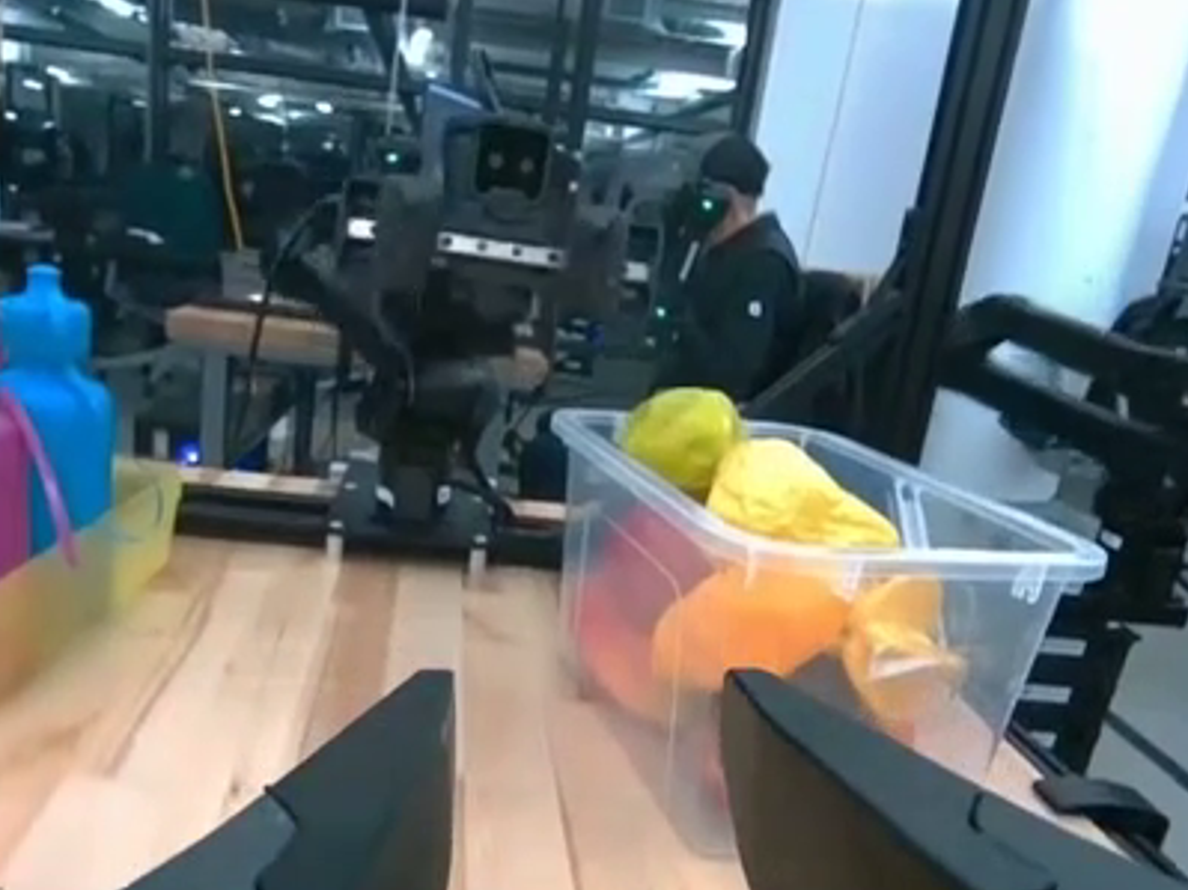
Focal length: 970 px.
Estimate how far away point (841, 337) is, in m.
0.716
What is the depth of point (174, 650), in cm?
55.3
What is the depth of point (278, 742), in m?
0.472
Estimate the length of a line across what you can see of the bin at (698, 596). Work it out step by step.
Physical size ≈ 24.3 cm
Edge pixels: (564, 625), (1030, 658)
Size in the image = √((1030 - 564)² + (658 - 625)²) = 467 px
